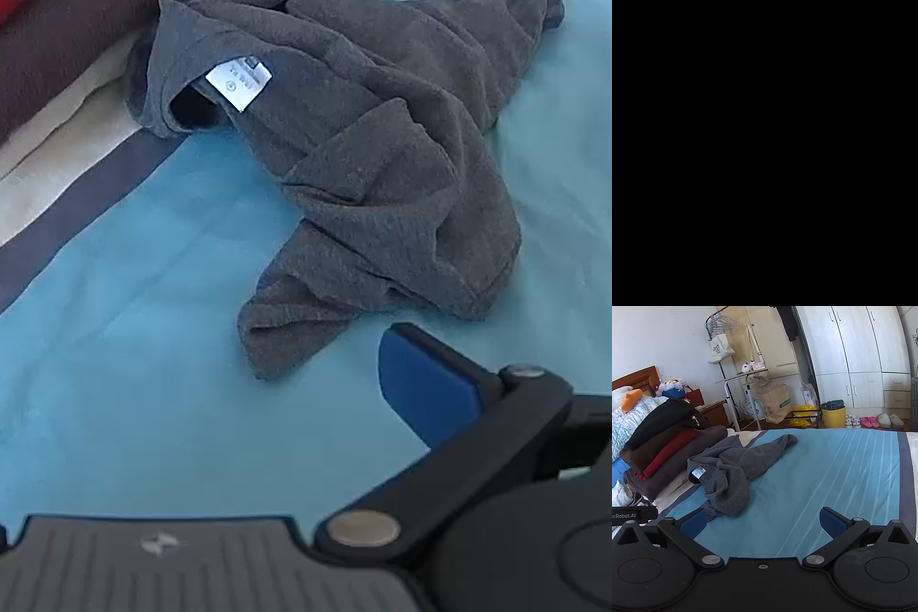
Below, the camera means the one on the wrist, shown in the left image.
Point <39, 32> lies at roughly 29 cm from the camera.
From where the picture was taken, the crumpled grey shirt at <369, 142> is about 30 cm away.
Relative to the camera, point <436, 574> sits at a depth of 6 cm.
